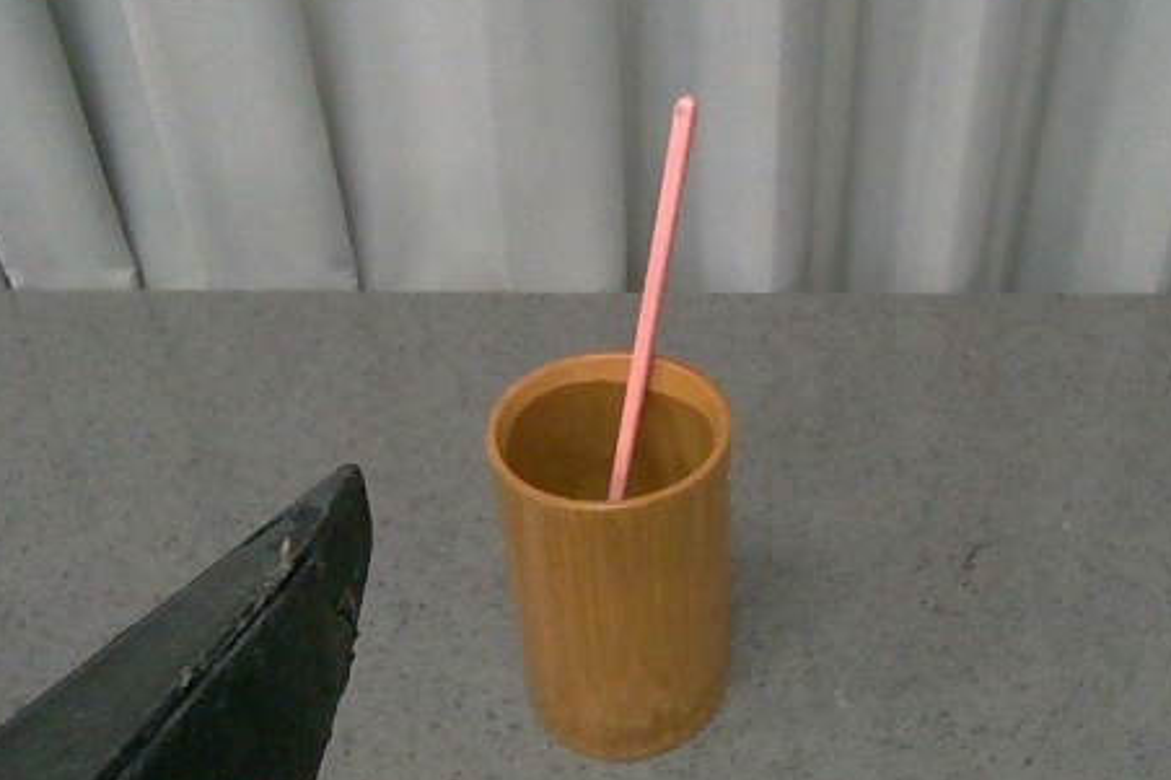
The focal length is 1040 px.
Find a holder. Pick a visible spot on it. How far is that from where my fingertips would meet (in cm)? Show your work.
Where the fingertips would meet: pixel (770, 495), depth ≈ 10.0 cm
Holder: pixel (617, 555), depth ≈ 32.4 cm
Ahead = object depth - fingertip depth = 32.4 - 10.0 = 22.4 cm
Right of the fingertips ≈ -3.0 cm
Down from the fingertips ≈ 6.9 cm
Distance = √(ahead² + right² + down²) = √(22.4² + (-3.0)² + 6.9²) = 23.6 cm
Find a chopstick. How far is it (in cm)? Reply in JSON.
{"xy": [651, 294], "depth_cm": 36.9}
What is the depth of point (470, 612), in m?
0.437
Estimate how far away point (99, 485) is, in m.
0.506
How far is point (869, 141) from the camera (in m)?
0.657
